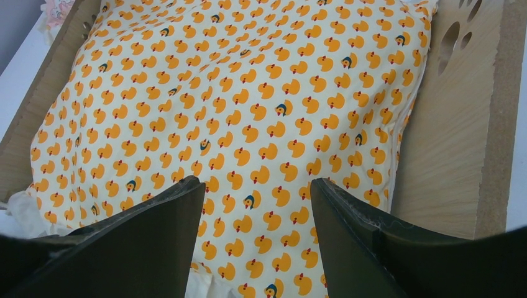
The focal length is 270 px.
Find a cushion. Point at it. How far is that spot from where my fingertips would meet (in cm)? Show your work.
Where the fingertips would meet: at (255, 181), depth ≈ 14.9 cm
Cushion: at (246, 93), depth ≈ 25.5 cm
Forward = object depth - fingertip depth = 25.5 - 14.9 = 10.6 cm
Right of the fingertips ≈ -1.1 cm
Down from the fingertips ≈ -7.0 cm
Total distance = sqrt(forward^2 + right^2 + down^2) = sqrt(10.6^2 + (-1.1)^2 + (-7.0)^2) = 12.8 cm
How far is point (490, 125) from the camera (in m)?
0.140
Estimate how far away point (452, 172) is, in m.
0.167
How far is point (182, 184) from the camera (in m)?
0.126
